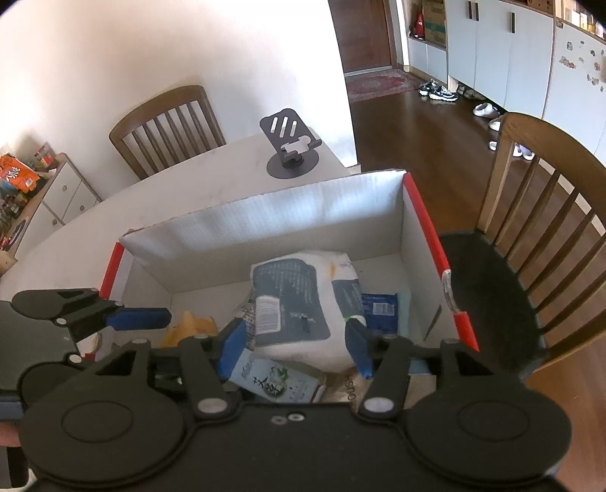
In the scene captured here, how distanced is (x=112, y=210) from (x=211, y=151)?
24.6 cm

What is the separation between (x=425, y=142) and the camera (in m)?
1.56

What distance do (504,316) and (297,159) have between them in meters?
0.53

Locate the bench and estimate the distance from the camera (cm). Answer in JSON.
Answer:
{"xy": [212, 167], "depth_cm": 47.2}

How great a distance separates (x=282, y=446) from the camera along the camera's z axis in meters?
0.04

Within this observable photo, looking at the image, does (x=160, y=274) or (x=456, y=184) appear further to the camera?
(x=456, y=184)

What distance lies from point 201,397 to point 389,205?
214 millimetres

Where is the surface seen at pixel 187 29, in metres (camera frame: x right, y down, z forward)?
(-0.399, -0.839, 0.719)

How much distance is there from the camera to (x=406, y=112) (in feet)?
5.91

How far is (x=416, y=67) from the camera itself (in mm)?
2115

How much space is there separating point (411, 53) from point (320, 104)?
6.276 feet

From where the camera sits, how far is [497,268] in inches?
21.62

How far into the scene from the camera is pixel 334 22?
1897 millimetres

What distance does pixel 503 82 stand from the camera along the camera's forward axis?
119.3cm

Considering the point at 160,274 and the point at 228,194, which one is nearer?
the point at 160,274

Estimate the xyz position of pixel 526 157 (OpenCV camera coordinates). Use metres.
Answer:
(1.441, -0.637, 1.244)

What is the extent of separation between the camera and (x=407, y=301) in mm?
243
